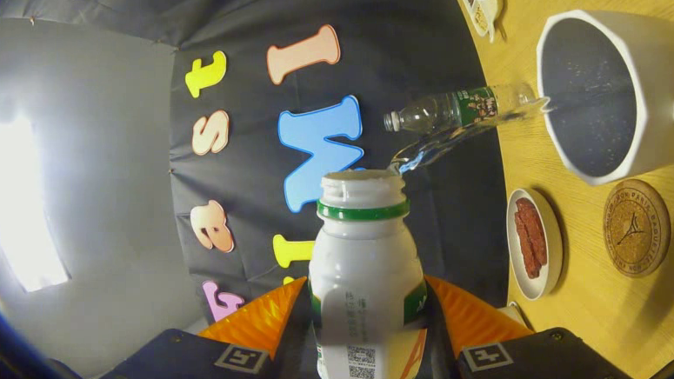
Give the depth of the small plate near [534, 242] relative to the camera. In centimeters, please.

Around 35.5 cm.

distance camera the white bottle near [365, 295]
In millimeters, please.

Roughly 102 mm.

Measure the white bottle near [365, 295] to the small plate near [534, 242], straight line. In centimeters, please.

~38.7 cm

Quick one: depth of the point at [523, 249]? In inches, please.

Estimated at 15.8 in.

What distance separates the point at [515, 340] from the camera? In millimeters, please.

Close to 65 mm.

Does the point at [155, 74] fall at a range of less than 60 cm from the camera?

No.

